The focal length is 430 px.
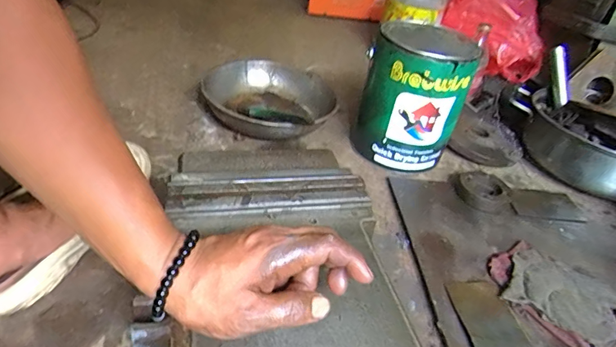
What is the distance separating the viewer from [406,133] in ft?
2.26

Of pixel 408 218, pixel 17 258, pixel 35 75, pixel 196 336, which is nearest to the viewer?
pixel 35 75

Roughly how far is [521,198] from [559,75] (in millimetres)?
363

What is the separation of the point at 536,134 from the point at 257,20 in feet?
3.40

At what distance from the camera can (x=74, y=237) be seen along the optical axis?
0.45 metres

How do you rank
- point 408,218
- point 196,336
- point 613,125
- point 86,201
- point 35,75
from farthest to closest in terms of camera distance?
point 613,125 > point 408,218 > point 196,336 > point 86,201 > point 35,75

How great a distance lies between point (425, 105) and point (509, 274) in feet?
0.87

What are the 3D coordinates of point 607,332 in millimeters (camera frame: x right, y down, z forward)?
(350, 186, 506)

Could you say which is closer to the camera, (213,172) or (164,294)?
(164,294)

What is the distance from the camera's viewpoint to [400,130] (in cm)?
69.0

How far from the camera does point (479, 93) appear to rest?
0.96 metres

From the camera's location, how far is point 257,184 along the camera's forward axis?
1.419 ft

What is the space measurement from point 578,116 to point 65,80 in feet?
2.60

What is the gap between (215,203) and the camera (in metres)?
0.40

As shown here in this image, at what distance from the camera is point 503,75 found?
104.6cm

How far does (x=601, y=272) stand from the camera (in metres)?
0.60

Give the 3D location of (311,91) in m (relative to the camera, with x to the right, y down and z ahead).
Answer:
(0.007, -0.165, 0.875)

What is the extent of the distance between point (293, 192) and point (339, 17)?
111.0 centimetres

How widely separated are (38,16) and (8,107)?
5.4cm

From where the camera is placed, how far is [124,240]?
0.905ft

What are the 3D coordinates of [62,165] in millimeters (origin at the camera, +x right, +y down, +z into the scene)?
(-146, -5, 258)

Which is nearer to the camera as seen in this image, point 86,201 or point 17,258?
point 86,201

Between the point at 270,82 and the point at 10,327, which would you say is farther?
the point at 270,82
